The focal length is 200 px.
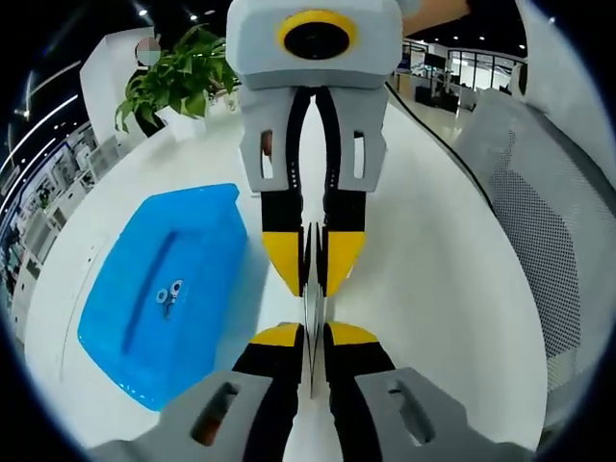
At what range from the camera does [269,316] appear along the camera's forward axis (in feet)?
0.429

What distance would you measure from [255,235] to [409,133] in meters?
0.360

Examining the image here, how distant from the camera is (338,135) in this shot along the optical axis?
0.327 feet

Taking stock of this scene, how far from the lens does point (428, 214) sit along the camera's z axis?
0.186 metres

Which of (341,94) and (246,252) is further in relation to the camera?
(246,252)

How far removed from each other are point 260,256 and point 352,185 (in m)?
0.102

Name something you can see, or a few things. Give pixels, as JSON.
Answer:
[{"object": "tweezers", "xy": [314, 289]}]

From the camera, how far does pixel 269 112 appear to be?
0.094 m

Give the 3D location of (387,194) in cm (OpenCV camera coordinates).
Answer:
(8.3, -4.1, 21.1)

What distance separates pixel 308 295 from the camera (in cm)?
14.1

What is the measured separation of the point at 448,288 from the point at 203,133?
0.647 metres

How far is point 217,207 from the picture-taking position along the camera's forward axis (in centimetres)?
16.8

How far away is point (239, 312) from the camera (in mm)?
133

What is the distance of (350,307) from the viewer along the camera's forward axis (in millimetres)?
131

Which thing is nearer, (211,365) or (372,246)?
(211,365)

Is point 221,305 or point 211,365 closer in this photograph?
point 211,365

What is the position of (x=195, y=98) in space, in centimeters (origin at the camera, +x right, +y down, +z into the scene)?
(-28.9, -33.1, 36.3)

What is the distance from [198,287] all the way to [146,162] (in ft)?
1.902
